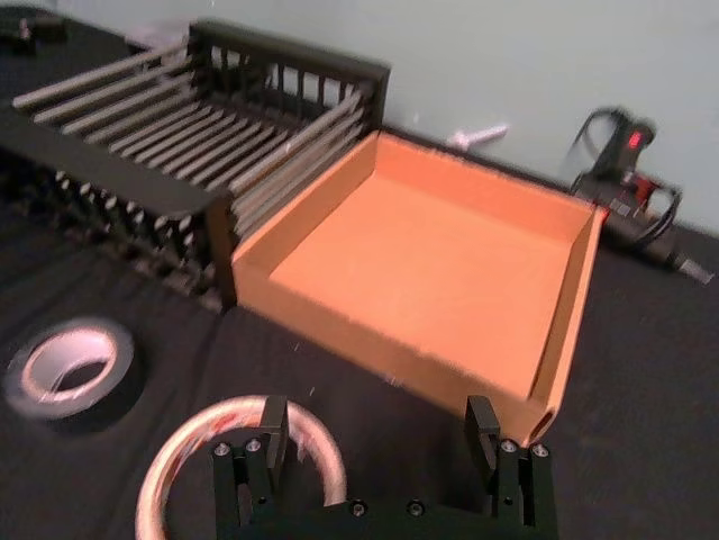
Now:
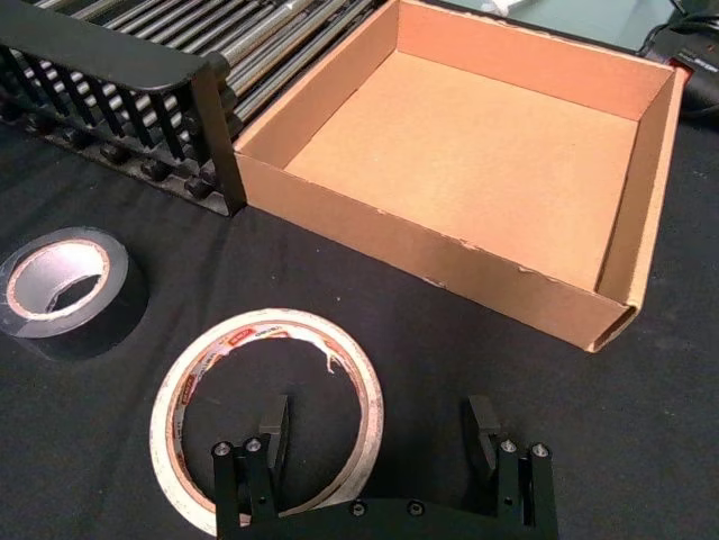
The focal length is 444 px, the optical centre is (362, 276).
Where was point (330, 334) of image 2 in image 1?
[304, 422]
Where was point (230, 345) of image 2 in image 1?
[214, 430]
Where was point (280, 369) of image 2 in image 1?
hidden
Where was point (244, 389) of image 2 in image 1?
hidden
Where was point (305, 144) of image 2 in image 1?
[291, 252]
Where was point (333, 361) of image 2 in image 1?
[303, 448]
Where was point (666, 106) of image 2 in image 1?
[587, 240]
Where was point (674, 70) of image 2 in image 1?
[593, 212]
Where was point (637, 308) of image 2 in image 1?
[554, 413]
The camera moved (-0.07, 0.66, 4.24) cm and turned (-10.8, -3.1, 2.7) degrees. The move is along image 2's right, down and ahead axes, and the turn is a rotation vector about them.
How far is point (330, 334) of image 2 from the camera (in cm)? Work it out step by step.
Same point in image 1: (304, 422)
Lens distortion: small
With the camera's turn undone = (304, 422) rotated by (10.8, 3.1, -2.7) degrees = (335, 335)
Parallax in x = 335 - 330 = 5 px, too small to triangulate
Depth ~ 20.0 cm
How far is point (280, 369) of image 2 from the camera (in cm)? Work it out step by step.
Same point in image 1: hidden, so can't triangulate
Depth ~ 19.6 cm
